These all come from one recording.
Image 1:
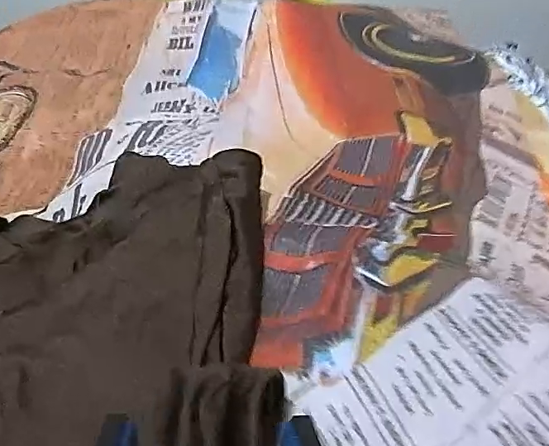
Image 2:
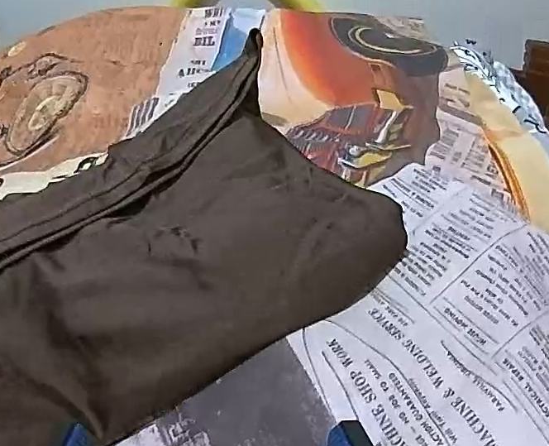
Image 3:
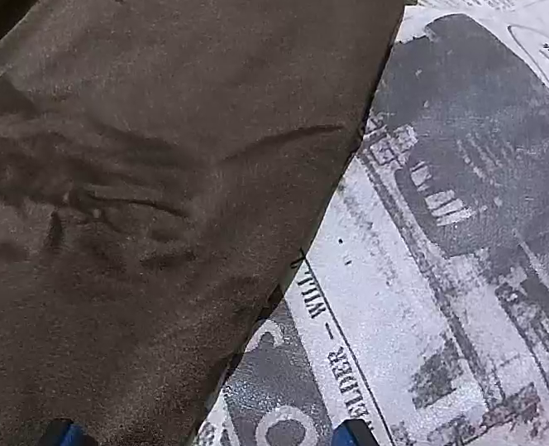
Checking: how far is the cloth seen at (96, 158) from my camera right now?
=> That's 16.7 cm.
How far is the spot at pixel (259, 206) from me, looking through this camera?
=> Looks like 15.0 cm.
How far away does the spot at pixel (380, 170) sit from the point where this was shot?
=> 15.8 cm, roughly.
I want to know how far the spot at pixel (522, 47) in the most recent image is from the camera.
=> Maybe 16.4 cm.
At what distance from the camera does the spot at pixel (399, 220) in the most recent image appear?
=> Estimated at 14.7 cm.
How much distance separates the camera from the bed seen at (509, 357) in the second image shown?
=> I'd estimate 19.3 cm.
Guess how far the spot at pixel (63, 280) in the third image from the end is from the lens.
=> 23.6 cm or so.
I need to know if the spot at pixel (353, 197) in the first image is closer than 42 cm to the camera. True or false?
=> true
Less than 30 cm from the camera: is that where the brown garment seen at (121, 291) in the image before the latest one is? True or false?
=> true
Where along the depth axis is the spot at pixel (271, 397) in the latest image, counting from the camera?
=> Estimated at 11.8 cm.
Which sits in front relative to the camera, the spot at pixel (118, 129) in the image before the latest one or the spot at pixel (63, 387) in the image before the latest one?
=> The nearer one is the spot at pixel (63, 387) in the image before the latest one.
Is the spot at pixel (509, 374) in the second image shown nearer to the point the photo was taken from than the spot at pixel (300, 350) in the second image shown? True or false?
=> true
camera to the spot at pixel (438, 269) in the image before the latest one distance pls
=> Looks like 24.5 cm.
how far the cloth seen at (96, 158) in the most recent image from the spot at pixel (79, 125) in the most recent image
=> Just about 2.1 cm.
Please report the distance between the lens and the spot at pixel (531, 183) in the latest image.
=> The spot at pixel (531, 183) in the latest image sits about 14.0 cm away.
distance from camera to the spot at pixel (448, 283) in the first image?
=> Around 20.1 cm.
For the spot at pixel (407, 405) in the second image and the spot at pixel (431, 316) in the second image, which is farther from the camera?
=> My answer is the spot at pixel (431, 316) in the second image.
